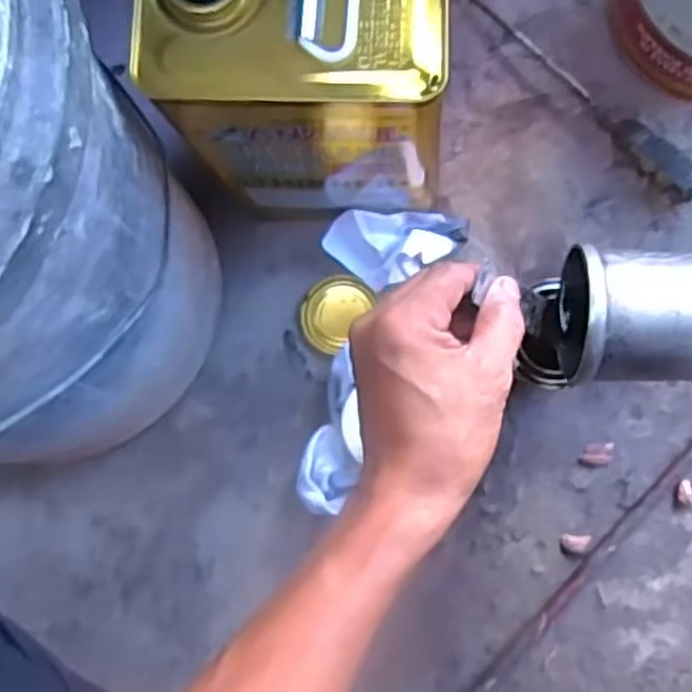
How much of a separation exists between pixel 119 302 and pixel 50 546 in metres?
0.288

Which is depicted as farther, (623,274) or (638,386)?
(638,386)

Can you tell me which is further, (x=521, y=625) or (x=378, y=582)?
(x=521, y=625)

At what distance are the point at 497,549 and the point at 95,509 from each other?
32.0 centimetres

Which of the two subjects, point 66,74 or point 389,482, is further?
point 389,482

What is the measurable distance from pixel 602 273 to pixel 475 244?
228 mm

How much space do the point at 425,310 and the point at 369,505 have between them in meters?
0.094

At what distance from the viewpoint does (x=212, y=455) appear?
63.4 centimetres

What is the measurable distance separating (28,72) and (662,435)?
1.682 feet

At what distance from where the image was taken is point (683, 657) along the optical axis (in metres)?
0.610

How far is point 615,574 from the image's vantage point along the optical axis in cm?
61.7

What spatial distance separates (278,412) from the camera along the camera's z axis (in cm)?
63.6

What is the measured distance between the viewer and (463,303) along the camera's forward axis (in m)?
0.392

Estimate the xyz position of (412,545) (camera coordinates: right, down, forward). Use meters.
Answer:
(0.031, 0.090, 0.353)

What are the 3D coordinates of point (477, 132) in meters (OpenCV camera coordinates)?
(0.111, -0.180, 0.645)

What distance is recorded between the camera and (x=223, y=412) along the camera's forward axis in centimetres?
63.0

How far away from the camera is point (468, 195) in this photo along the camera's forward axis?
0.639 meters

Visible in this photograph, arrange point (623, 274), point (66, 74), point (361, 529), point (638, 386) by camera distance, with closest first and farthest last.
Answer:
point (66, 74) < point (361, 529) < point (623, 274) < point (638, 386)

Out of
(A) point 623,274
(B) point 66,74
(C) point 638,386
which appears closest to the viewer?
(B) point 66,74

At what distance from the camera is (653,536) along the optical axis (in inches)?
24.19

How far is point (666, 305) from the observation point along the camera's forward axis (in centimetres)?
40.0

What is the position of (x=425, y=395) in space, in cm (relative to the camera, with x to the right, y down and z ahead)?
(3.7, 2.3, 35.5)

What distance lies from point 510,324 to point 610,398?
262mm
